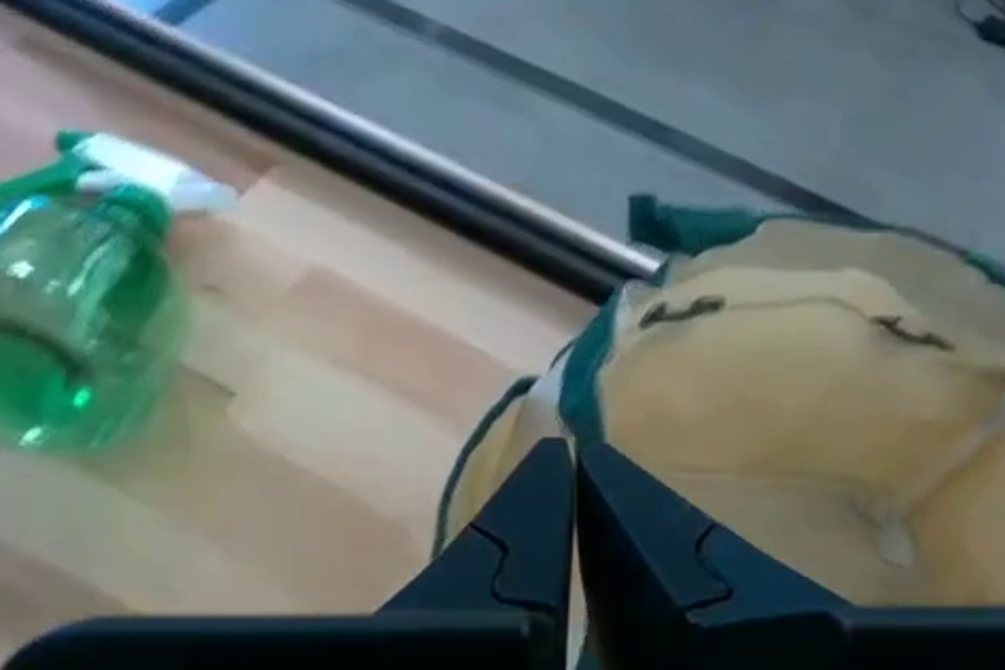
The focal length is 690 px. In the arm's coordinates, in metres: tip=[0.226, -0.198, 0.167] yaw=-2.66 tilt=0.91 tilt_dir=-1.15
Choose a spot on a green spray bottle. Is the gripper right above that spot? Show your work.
Green spray bottle: pixel (26, 327)
Where the gripper would land: (511, 646)
Error right in the image ≈ -0.160 m
Error up in the image ≈ 0.078 m
Image right, in the arm's axes = (cos(yaw), sin(yaw)) = (cos(-2.66), sin(-2.66)) = (-0.886, -0.463)
Image up, in the arm's axes = (-sin(yaw), cos(yaw)) = (0.463, -0.886)
Move = error right * image right + error up * image up = -0.160 * (-0.886, -0.463) + 0.078 * (0.463, -0.886) = (0.178, 0.005) m
Target = tip + move = (0.226, -0.198) + (0.178, 0.005) = (0.404, -0.193) m
Length of the move = sqrt(0.178^2 + 0.005^2) = 0.178 m
Lined up (within 0.02 m)? 0.178 >= 0.02, so no
